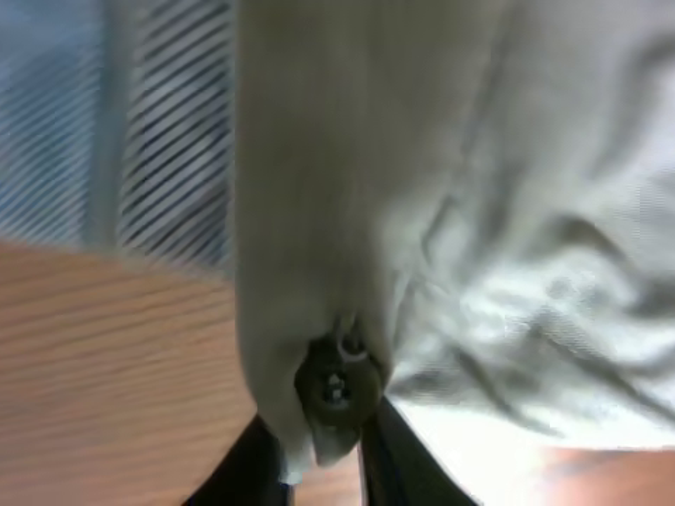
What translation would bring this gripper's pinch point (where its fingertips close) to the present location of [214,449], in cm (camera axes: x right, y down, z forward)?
(-3.7, 3.0, 5.2)

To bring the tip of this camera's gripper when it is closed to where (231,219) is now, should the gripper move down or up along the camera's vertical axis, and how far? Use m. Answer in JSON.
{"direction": "up", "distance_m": 0.041}

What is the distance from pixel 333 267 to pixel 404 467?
0.053m

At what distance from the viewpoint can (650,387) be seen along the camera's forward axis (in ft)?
0.469

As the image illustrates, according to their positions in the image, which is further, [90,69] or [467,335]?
[467,335]

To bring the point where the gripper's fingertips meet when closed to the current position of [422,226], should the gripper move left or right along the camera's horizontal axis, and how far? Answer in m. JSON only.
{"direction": "right", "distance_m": 0.023}

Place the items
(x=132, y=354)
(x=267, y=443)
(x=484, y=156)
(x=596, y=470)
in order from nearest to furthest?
(x=267, y=443), (x=484, y=156), (x=132, y=354), (x=596, y=470)

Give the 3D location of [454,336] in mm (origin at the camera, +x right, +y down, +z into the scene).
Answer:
(32, 23, 127)

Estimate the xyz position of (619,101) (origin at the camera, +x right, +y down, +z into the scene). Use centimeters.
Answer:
(6.0, -3.2, 9.7)

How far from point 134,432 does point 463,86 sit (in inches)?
5.31

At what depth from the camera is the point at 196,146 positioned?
9.3 centimetres

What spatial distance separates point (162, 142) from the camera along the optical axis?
0.092m

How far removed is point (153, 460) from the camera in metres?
0.148

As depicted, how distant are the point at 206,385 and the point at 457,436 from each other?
83 mm

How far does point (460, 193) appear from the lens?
10.7 centimetres

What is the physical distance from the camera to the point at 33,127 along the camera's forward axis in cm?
8.9

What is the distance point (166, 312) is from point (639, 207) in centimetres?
12.1

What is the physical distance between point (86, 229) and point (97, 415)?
0.065 metres

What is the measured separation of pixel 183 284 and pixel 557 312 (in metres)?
0.099

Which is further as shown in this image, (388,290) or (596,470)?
(596,470)

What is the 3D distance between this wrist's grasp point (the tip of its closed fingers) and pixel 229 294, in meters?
0.039

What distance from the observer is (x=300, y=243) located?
0.347ft

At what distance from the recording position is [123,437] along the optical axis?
141 millimetres

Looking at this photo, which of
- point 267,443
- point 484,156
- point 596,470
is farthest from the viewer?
point 596,470

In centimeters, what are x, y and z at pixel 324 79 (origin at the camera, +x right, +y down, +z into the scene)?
(-0.3, -3.4, 9.0)

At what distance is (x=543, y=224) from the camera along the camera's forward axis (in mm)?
110

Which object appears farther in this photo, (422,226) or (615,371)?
(615,371)
